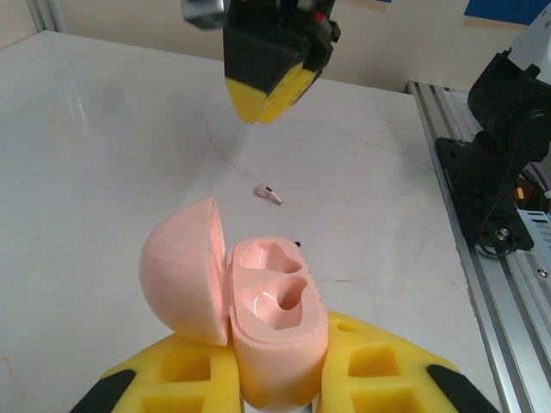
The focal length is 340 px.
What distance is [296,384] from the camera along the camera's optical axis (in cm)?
6.7

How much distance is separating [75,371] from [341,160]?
13.84 inches

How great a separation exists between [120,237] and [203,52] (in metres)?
0.49

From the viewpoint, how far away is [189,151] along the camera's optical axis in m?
0.42

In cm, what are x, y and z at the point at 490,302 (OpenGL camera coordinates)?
(19.7, -9.0, -30.8)

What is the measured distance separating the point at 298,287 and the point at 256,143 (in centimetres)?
37.9

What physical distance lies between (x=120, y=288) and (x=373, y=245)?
23.7cm

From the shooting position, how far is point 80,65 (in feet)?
1.81

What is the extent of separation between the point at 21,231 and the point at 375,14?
2.001 ft

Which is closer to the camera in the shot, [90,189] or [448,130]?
[90,189]

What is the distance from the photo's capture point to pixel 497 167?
37.0 centimetres

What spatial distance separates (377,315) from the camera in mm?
286

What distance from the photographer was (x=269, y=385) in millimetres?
66

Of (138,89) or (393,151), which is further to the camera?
(138,89)

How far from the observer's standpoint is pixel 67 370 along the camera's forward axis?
22.9cm

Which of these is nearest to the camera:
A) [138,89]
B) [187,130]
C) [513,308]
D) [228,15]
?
[228,15]

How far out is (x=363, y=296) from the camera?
11.72 inches

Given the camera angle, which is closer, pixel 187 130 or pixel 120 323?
pixel 120 323

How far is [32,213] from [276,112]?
0.25m

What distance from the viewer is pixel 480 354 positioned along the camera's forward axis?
271 mm

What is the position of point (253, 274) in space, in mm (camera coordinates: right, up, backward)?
(-6, -17, -84)

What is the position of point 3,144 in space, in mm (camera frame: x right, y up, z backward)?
(-318, 70, -391)

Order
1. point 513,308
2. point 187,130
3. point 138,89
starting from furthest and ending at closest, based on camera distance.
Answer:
point 138,89 → point 187,130 → point 513,308
